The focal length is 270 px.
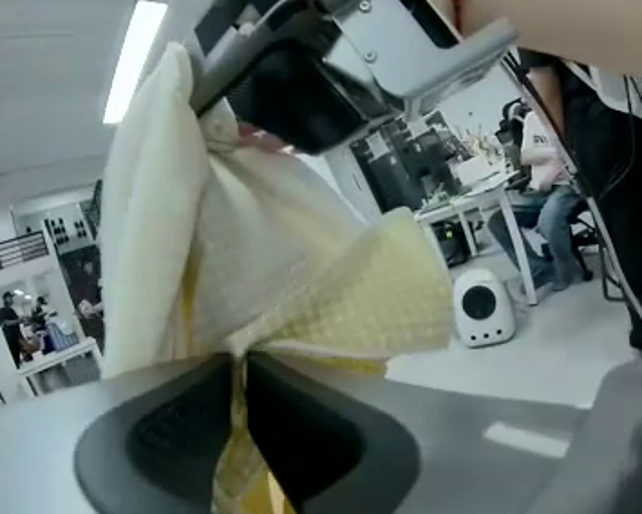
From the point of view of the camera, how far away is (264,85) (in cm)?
12.2

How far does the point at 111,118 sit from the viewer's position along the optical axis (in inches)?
62.10

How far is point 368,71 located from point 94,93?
284.4 centimetres

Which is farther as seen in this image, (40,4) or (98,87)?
(98,87)

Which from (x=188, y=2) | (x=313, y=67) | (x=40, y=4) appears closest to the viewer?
(x=313, y=67)

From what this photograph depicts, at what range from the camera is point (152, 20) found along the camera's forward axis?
39.49 inches

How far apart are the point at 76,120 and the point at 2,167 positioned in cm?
111.3

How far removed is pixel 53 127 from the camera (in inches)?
63.11

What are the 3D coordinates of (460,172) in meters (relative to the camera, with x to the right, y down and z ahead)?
(1.109, -0.616, 2.072)

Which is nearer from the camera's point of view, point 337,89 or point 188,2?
point 337,89

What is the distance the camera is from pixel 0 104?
37.31 inches

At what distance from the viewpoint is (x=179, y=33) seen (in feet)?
5.152

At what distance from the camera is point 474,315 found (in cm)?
146.2

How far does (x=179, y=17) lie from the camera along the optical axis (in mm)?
1411

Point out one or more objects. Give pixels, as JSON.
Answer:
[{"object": "yellow cloth", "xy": [210, 250]}]

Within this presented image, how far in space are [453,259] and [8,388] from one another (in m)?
4.615

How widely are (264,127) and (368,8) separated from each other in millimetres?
81

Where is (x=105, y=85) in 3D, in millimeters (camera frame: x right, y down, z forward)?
(-1836, -1523, 1606)
